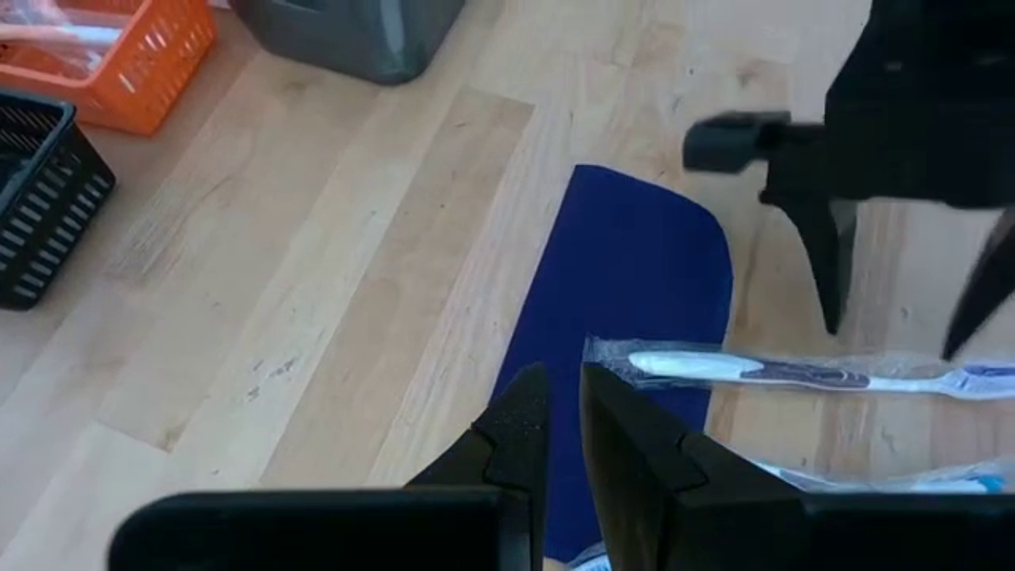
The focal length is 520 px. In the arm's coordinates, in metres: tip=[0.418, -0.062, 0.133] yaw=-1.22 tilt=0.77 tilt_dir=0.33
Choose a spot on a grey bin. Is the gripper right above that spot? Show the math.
Grey bin: at (368, 38)
Going straight down, the gripper lands at: (531, 454)
Offset right in the image ≈ -0.089 m
Offset up in the image ≈ 0.218 m
Image right, in the arm's axes = (cos(yaw), sin(yaw)) = (cos(-1.22), sin(-1.22)) = (0.344, -0.939)
Image up, in the arm's axes = (-sin(yaw), cos(yaw)) = (0.939, 0.344)
Move = offset right × image right + offset up × image up = -0.089 × (0.344, -0.939) + 0.218 × (0.939, 0.344) = (0.174, 0.159) m
Goal = tip + move = (0.418, -0.062) + (0.174, 0.159) = (0.592, 0.097) m
Length of the move = √(0.174² + 0.159²) = 0.236 m
Lined up (within 0.02 m)? 0.236 ≥ 0.02, so no
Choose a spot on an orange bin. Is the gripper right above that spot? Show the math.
Orange bin: at (124, 94)
Going straight down, the gripper lands at: (531, 454)
Offset right in the image ≈ -0.219 m
Offset up in the image ≈ 0.182 m
Image right, in the arm's axes = (cos(yaw), sin(yaw)) = (cos(-1.22), sin(-1.22)) = (0.344, -0.939)
Image up, in the arm's axes = (-sin(yaw), cos(yaw)) = (0.939, 0.344)
Move = offset right × image right + offset up × image up = -0.219 × (0.344, -0.939) + 0.182 × (0.939, 0.344) = (0.096, 0.268) m
Goal = tip + move = (0.418, -0.062) + (0.096, 0.268) = (0.514, 0.206) m
Length of the move = √(0.096² + 0.268²) = 0.285 m
Lined up (within 0.02 m)? 0.285 ≥ 0.02, so no
